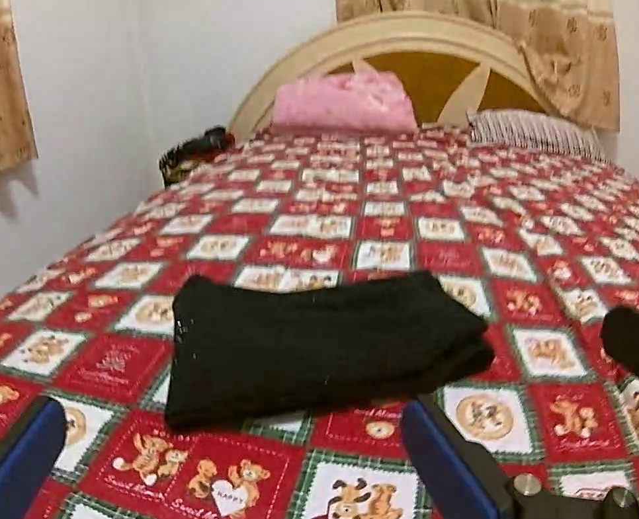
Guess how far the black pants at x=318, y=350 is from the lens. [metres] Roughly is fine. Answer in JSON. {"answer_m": 0.34}
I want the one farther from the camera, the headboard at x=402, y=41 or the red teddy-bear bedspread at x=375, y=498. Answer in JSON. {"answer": "headboard"}
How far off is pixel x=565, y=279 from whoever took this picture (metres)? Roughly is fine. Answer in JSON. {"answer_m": 0.50}
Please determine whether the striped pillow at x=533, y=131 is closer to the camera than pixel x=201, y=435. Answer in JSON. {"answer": false}
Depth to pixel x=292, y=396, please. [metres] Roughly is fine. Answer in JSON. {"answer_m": 0.29}
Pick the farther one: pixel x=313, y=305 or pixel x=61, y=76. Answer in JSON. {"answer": "pixel x=61, y=76"}
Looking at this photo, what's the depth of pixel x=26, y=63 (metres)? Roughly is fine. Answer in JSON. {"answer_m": 1.13}
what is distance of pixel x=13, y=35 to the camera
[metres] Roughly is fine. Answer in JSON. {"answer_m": 0.96}
